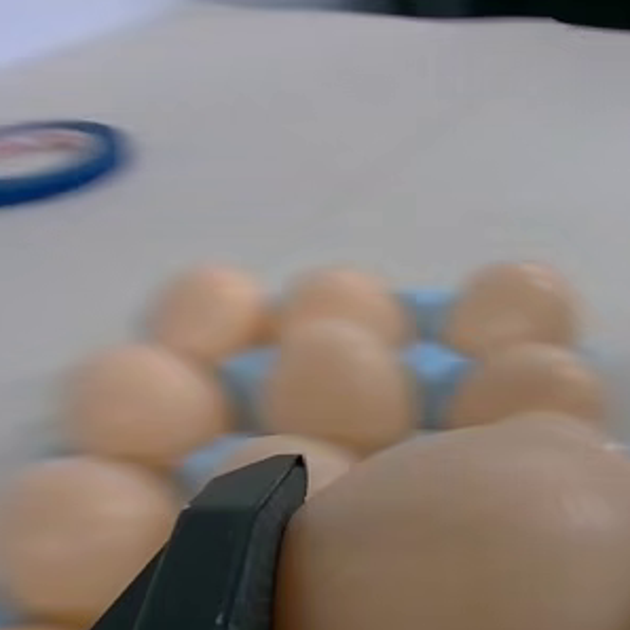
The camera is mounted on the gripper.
The pale orange egg at (212, 313) is at a depth of 26.7 centimetres.
The width across the pale orange egg at (212, 313) works out to 3.9 centimetres.
